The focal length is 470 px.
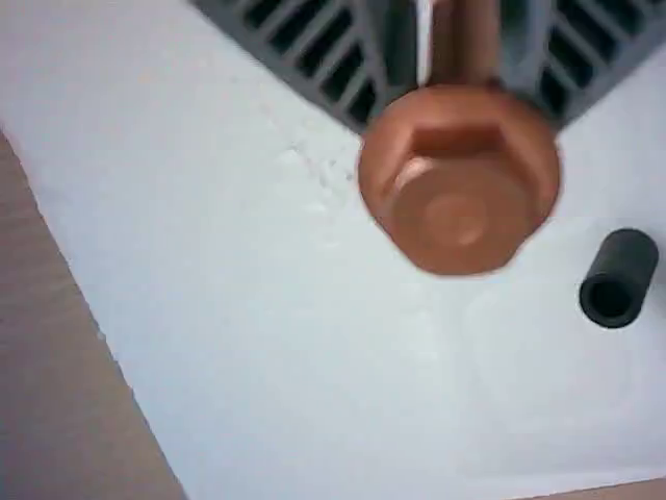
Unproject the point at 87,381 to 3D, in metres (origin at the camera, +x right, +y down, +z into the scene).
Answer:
(-0.121, 0.071, 0.246)

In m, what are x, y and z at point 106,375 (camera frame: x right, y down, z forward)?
(-0.113, 0.069, 0.249)

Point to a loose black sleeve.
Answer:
(617, 275)

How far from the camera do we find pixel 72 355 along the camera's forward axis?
0.25m

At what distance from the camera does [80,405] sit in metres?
0.24

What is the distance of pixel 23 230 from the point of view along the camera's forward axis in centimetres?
25.0

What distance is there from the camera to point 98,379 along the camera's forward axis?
0.25m

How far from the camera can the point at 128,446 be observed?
0.24m

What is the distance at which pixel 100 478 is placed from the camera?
0.771 ft

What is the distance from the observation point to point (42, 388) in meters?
0.24

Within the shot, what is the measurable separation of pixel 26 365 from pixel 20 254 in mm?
57

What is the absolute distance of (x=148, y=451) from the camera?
0.24 m
